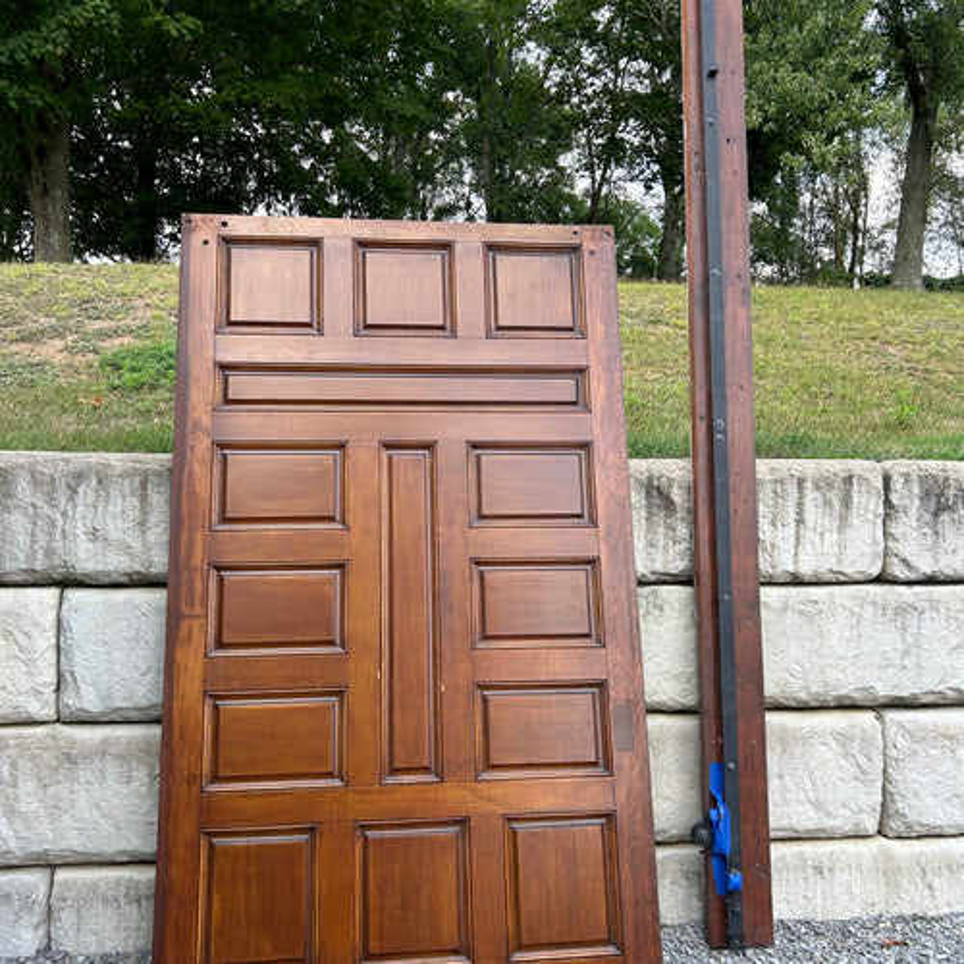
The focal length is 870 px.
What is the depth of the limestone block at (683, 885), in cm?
311.3
